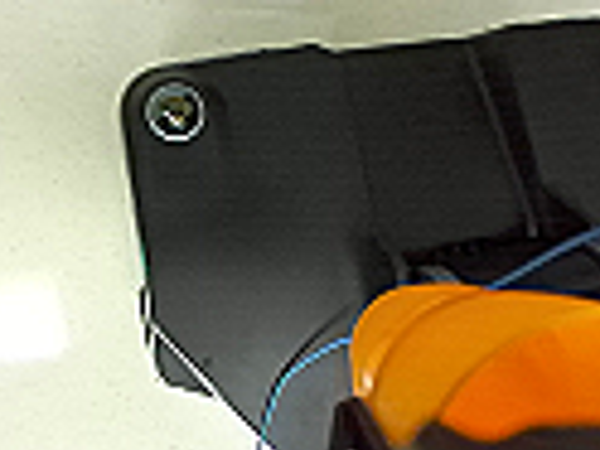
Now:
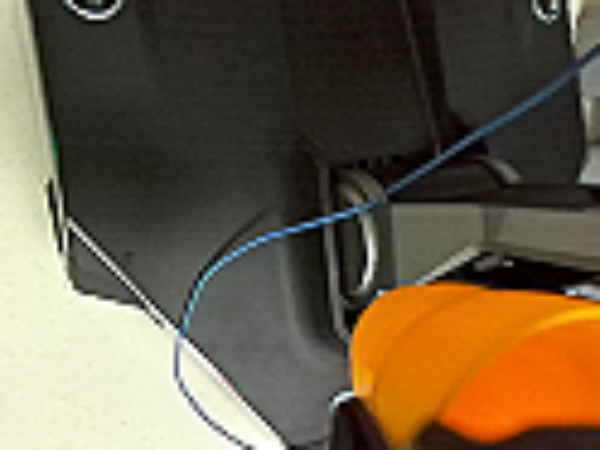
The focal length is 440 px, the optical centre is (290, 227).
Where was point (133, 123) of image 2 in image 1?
[213, 234]
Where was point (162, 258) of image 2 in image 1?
[240, 365]
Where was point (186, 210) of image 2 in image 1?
[263, 315]
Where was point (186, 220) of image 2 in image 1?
[263, 325]
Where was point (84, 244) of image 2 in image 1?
[169, 348]
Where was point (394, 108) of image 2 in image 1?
[478, 192]
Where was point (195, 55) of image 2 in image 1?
[270, 165]
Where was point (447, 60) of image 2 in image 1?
[535, 137]
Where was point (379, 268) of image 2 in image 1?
hidden
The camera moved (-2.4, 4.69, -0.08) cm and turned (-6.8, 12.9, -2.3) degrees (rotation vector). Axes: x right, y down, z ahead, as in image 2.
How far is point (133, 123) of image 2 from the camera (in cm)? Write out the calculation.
Match in image 1: (213, 234)
Lens distortion: small
Corrected for the turn = (213, 234) rotated by (6.8, -12.9, 2.3) degrees = (105, 175)
Shift in y = 175 - 123 = 52 px
Pixels from centre = 175 - 227 = -52 px
Depth = (focal length × move down - pixels from centre × move ahead) / shift = (440 × 4.69 - (-52) × (-0.08)) / 52 = (2063.6 - 4.16) / 52 = 2059.44 / 52 = 39.6 cm
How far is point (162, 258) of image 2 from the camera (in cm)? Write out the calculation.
Match in image 1: (240, 365)
Lens distortion: small
Corrected for the turn = (240, 365) rotated by (6.8, -12.9, 2.3) degrees = (134, 311)
Shift in y = 311 - 258 = 53 px
Pixels from centre = 311 - 227 = 84 px
Depth = (focal length × move down - pixels from centre × move ahead) / shift = (440 × 4.69 - 84 × (-0.08)) / 53 = (2063.6 - (-6.72)) / 53 = 2070.32 / 53 = 39.1 cm
